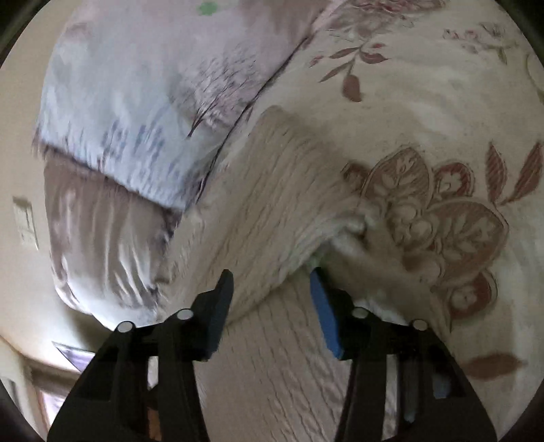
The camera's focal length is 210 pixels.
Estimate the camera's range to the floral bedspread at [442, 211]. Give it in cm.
Roughly 8.9 centimetres from the viewpoint.
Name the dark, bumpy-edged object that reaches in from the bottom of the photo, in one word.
Gripper
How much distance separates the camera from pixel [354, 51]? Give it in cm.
Roughly 15.2 centimetres from the viewpoint.
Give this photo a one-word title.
Bedding
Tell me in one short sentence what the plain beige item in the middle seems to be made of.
It seems to be made of soft fabric.
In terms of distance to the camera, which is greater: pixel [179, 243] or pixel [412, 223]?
Pixel [179, 243] is deeper.
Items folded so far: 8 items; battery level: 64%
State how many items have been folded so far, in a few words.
8 items
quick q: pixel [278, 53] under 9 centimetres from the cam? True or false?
False
